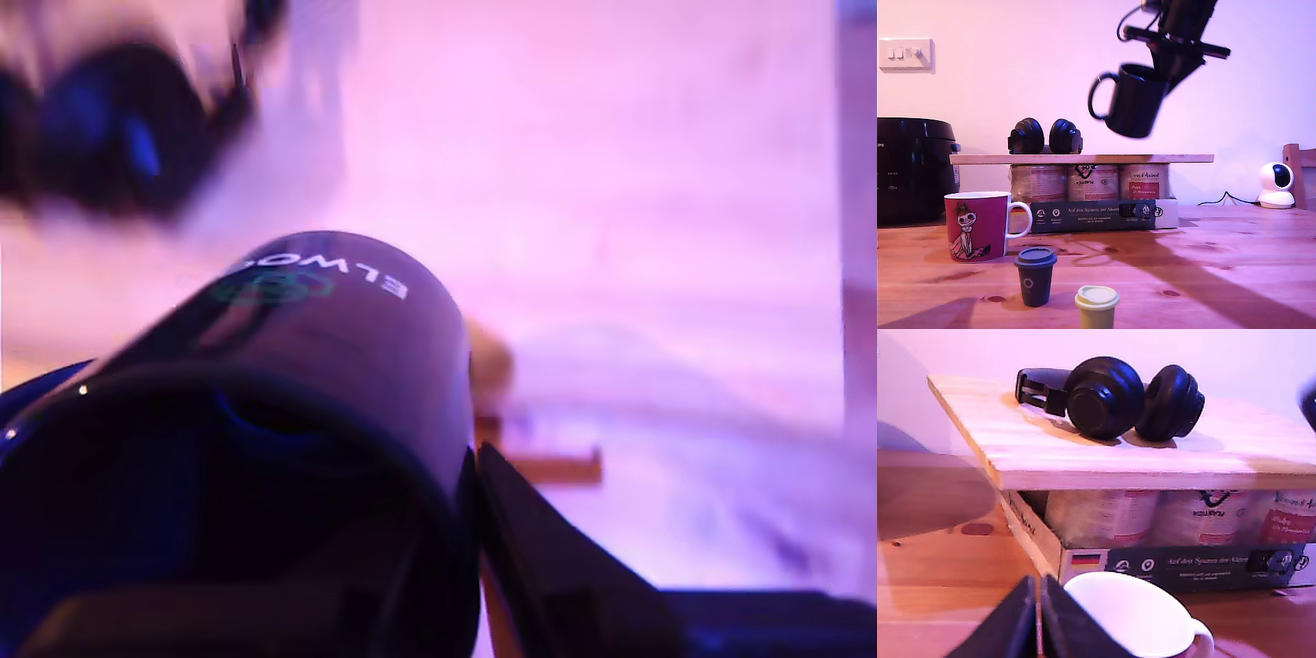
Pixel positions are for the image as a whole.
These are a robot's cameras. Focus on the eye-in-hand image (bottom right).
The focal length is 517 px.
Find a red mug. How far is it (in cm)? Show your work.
Pixel: (1137, 626)
Endpoints: (1077, 575), (1188, 649)
Size in the image = sqrt((1188 - 1077)^2 + (649 - 575)^2) = 133 px
True size ≈ 8.3 cm
Depth = focal length * true size / size in the image = 517 * 8.3 / 133 = 32.3 cm
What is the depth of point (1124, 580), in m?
0.36
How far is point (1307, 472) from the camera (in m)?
0.48
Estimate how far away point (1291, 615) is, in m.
0.51
